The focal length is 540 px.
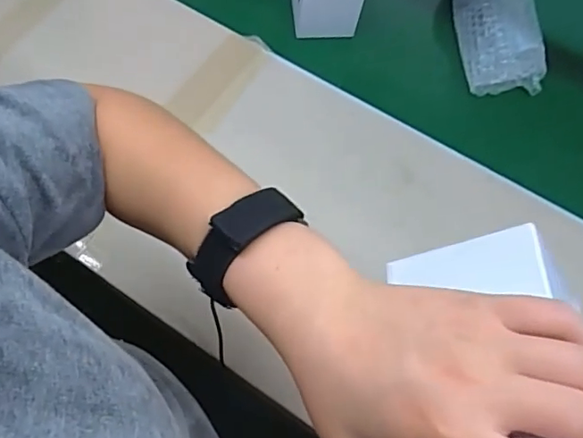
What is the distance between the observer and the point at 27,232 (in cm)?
23.8

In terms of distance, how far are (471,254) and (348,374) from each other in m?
0.09

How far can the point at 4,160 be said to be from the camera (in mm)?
218

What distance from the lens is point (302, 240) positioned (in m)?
0.24

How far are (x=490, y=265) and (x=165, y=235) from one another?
15.6cm

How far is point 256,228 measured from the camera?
24.9cm

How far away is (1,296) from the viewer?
18.0 cm

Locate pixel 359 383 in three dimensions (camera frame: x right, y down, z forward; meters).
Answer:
(0.024, 0.060, 0.201)

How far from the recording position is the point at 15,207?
22.4cm

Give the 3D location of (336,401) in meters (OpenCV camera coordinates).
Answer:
(0.016, 0.071, 0.210)

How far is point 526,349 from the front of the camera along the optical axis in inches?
7.69

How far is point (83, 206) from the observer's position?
0.28 meters

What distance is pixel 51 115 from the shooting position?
0.25m

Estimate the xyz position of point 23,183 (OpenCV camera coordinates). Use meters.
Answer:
(-0.119, -0.015, 0.226)
